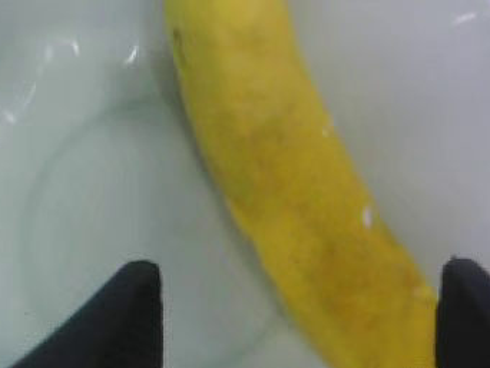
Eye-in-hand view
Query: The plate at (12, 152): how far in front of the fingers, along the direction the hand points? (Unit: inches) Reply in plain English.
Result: Something like 3 inches.
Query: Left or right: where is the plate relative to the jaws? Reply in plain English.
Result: I'd say left.
